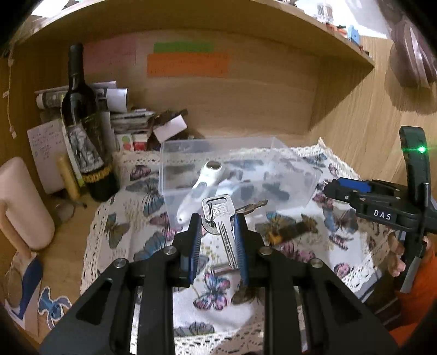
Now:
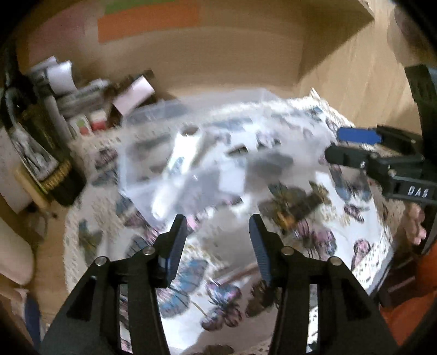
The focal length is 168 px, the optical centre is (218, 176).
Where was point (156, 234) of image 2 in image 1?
[174, 233]
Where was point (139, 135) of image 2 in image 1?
[170, 160]
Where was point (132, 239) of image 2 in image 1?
[153, 233]
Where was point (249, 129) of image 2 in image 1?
[259, 169]
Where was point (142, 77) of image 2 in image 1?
[179, 114]
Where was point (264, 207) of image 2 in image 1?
[259, 227]
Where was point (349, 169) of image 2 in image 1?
[340, 205]
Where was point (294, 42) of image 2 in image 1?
[307, 94]
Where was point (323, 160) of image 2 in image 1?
[318, 197]
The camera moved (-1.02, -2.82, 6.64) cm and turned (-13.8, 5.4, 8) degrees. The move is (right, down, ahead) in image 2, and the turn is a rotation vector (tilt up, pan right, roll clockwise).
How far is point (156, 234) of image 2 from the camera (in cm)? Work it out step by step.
Match in image 1: (174, 233)
Lens distortion: too large to triangulate
Depth by eye ≈ 16.8 cm
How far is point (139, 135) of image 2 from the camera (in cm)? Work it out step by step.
Match in image 1: (170, 160)
Lens distortion: too large to triangulate
Depth by eye ≈ 25.4 cm
